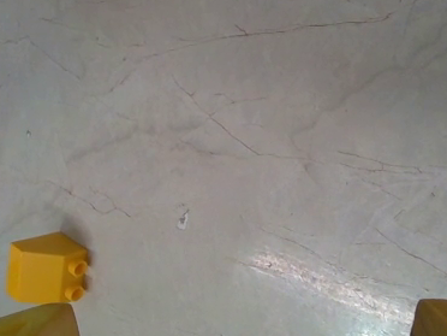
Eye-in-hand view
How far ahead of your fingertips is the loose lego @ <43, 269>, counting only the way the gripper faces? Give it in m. About 0.14m.
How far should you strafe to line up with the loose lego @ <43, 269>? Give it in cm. About 11cm to the left.
